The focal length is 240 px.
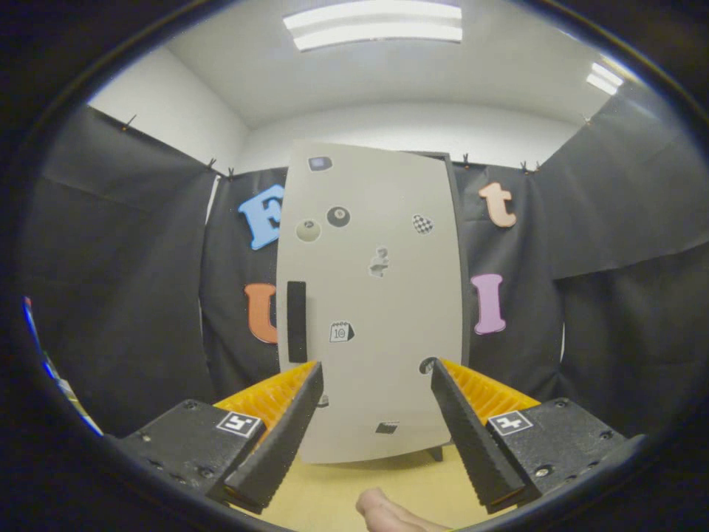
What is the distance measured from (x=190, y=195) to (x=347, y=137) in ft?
4.22

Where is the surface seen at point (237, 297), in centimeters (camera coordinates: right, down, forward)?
(-55.8, 16.8, 102.4)

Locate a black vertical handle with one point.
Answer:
[296, 321]

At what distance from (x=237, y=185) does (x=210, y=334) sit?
939mm

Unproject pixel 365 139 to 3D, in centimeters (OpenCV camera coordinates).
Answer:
(6.5, -113.3, 160.6)

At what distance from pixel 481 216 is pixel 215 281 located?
135.1cm

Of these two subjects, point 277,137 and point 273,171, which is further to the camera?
point 277,137

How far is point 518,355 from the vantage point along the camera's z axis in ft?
2.83

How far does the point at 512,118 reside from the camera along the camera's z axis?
1.42 m

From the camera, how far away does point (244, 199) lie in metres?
1.16

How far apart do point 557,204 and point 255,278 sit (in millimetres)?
1502

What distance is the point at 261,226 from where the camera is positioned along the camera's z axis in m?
1.10

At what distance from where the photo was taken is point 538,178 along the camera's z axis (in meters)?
0.88

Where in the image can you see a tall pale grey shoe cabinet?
(372,295)

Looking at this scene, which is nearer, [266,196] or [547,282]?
[547,282]

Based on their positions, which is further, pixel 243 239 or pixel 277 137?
pixel 277 137

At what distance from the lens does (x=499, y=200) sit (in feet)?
3.26

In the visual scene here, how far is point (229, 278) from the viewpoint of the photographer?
1.04 metres

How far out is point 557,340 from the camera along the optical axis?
0.79 m
